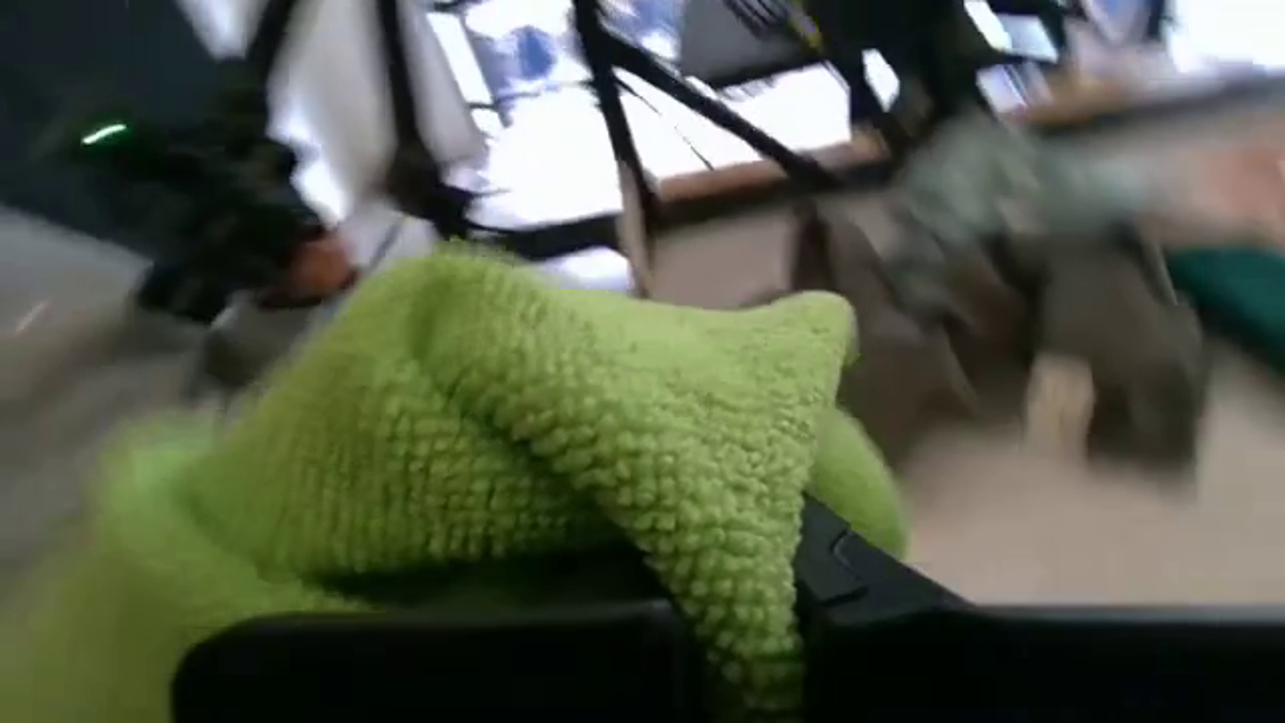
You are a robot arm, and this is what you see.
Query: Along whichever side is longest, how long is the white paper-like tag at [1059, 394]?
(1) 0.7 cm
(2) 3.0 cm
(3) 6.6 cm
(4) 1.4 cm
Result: 3
